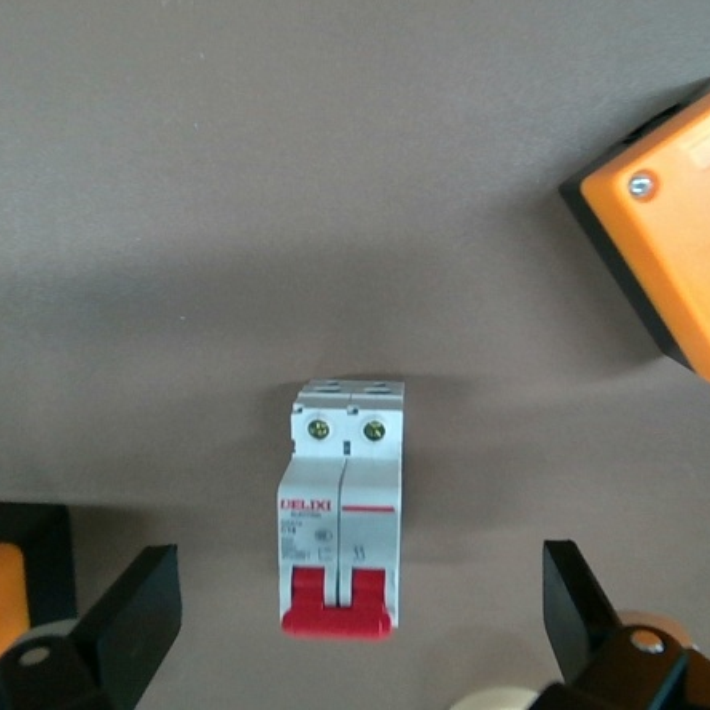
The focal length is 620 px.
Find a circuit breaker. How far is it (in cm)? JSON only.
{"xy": [339, 493], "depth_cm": 17.9}
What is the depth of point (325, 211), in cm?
22.6
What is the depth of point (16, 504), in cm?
24.7
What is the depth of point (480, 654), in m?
0.259
